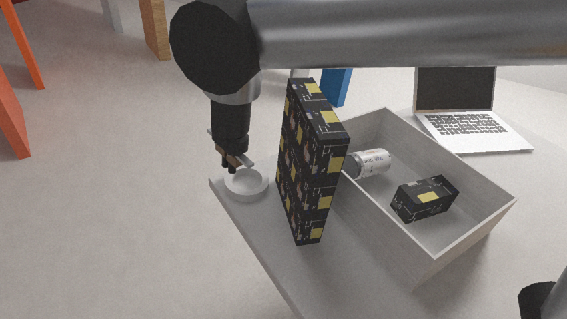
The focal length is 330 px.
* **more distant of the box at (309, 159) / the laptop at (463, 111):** The laptop.
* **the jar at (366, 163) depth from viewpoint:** 77 centimeters.
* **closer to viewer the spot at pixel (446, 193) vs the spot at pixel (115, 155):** The spot at pixel (446, 193).
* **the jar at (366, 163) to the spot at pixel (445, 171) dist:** 23 centimeters.
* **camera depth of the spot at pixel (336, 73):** 225 centimeters.
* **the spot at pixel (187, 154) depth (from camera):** 184 centimeters.
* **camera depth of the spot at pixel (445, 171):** 83 centimeters.
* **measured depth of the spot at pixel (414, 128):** 87 centimeters.
